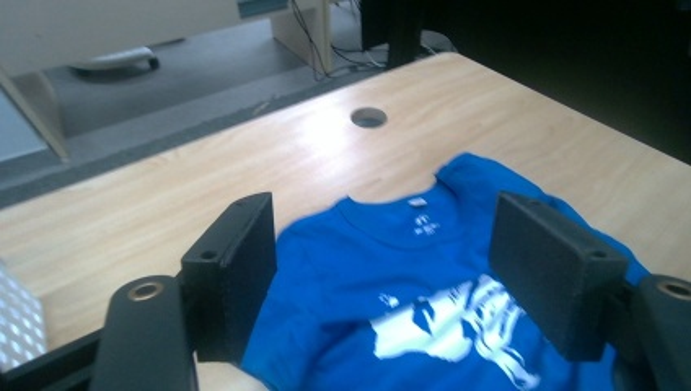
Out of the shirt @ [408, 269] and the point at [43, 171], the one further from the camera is the point at [43, 171].
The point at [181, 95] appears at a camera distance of 60.5 inches.
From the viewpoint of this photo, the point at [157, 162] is 16.3 inches away.
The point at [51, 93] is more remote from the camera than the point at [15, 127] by 13.2 inches.
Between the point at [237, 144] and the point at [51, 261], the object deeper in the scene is the point at [237, 144].
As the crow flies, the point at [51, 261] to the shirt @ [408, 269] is 12.8 inches.
